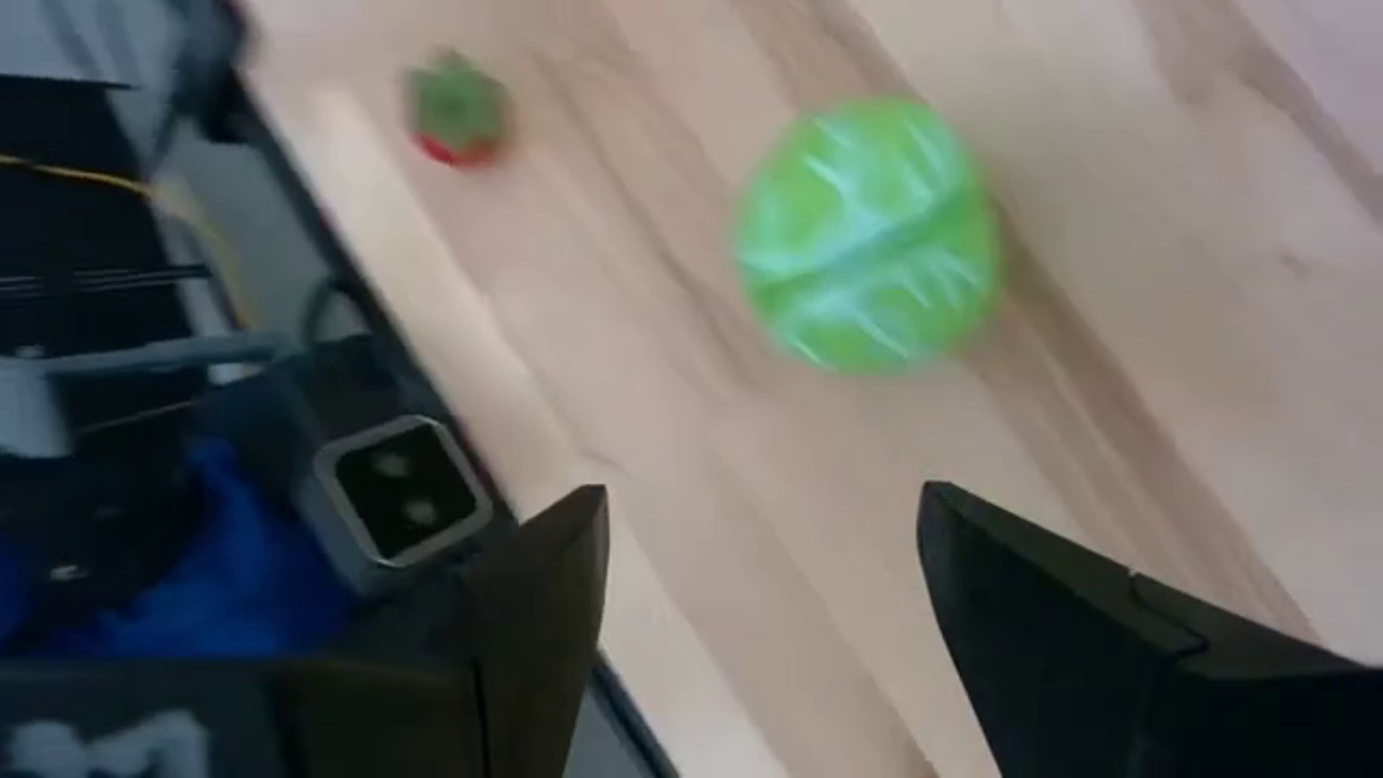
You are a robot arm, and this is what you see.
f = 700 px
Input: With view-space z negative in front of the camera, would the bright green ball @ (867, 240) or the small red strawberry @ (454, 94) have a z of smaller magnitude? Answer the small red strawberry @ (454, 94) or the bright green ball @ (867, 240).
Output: the bright green ball
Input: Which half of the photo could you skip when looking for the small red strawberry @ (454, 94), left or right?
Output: right
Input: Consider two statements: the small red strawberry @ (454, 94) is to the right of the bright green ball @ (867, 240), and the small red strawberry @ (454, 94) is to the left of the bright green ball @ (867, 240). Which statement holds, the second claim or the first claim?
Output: the second claim
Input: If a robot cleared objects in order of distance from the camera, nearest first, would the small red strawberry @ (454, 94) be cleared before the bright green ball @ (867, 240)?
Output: no
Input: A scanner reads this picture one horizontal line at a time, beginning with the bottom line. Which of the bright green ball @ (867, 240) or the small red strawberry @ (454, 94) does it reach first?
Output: the bright green ball
